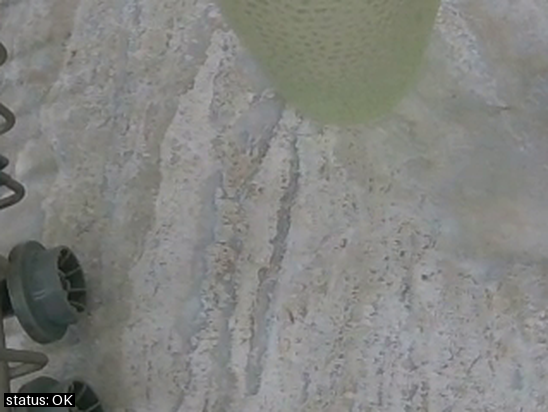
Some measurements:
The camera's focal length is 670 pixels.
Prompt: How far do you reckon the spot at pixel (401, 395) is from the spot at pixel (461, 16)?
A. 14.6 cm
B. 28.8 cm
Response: A. 14.6 cm

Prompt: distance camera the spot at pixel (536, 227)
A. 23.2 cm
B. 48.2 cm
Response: A. 23.2 cm

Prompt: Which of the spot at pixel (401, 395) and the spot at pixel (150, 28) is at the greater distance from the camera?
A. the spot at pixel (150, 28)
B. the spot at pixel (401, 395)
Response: A. the spot at pixel (150, 28)

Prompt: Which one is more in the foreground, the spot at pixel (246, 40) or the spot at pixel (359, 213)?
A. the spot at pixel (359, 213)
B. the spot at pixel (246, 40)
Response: B. the spot at pixel (246, 40)

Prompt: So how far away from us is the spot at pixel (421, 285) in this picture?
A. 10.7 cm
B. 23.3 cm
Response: B. 23.3 cm

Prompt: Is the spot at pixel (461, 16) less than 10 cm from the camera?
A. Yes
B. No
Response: B. No

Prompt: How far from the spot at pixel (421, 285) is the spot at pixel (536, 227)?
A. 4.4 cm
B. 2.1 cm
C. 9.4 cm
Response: A. 4.4 cm

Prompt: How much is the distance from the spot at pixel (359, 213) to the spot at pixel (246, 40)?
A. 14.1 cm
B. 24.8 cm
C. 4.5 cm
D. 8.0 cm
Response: D. 8.0 cm

